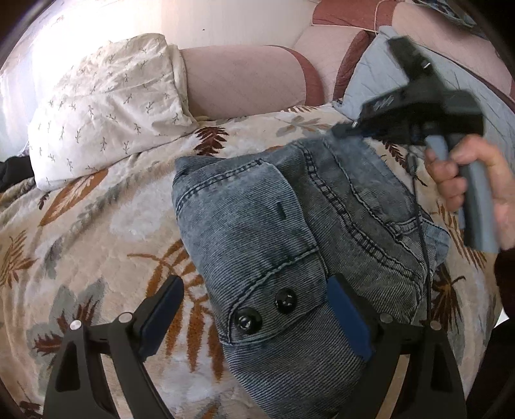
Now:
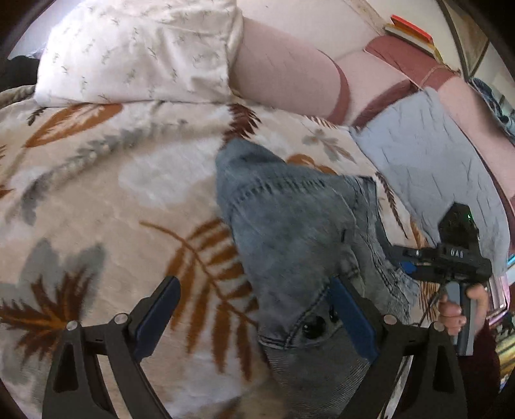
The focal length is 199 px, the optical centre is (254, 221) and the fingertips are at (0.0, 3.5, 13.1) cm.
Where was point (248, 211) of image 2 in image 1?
[181, 219]
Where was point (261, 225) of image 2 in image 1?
[191, 228]
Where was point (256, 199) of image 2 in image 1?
[185, 206]
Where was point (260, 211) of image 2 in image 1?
[188, 215]
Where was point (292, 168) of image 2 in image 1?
[227, 162]
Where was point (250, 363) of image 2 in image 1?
[222, 362]
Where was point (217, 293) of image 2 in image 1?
[190, 298]
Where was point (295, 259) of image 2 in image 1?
[215, 251]
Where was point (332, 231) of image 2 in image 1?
[257, 211]
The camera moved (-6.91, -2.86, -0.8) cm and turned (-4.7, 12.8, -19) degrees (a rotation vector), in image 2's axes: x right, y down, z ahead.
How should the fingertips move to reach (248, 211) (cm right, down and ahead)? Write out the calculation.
Match in image 1: (181, 219)
Lens distortion: small
With the camera's turn undone = (181, 219) rotated by (4.7, -12.8, 19) degrees = (133, 167)
Disparity in x = 133 - 248 = -115 px
Pixels from centre = 133 - 254 = -121 px
Depth = (focal length · move right - pixels from centre · move ahead) / disparity = (199 · (-6.91) - (-121) · (-0.8)) / (-115) = (-1375.09 - 96.8) / (-115) = -1471.89 / (-115) = 12.8 cm
Right of the camera = (x - centre x) · depth / focal length = (248 - 254) · 12.8 / 199 = -0.4 cm
Down from the camera = (y - centre y) · depth / focal length = (211 - 221) · 12.8 / 199 = -0.6 cm
From the fingertips = (right, down, depth) - fingertips = (-0.4, -0.6, 12.8) - (0.0, 3.5, 13.1) = (-0.4, -4.1, -0.3) cm
Between the fingers? no
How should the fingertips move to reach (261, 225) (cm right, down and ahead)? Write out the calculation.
Match in image 1: (191, 228)
Lens distortion: small
With the camera's turn undone = (191, 228) rotated by (4.7, -12.8, 19) degrees = (142, 181)
Disparity in x = 142 - 261 = -119 px
Pixels from centre = 142 - 254 = -112 px
Depth = (focal length · move right - pixels from centre · move ahead) / disparity = (199 · (-6.91) - (-112) · (-0.8)) / (-119) = (-1375.09 - 89.6) / (-119) = -1464.69 / (-119) = 12.3 cm
Right of the camera = (x - centre x) · depth / focal length = (261 - 254) · 12.3 / 199 = 0.4 cm
Down from the camera = (y - centre y) · depth / focal length = (225 - 221) · 12.3 / 199 = 0.2 cm
From the fingertips = (right, down, depth) - fingertips = (0.4, 0.2, 12.3) - (0.0, 3.5, 13.1) = (0.4, -3.3, -0.8) cm
Between the fingers? no
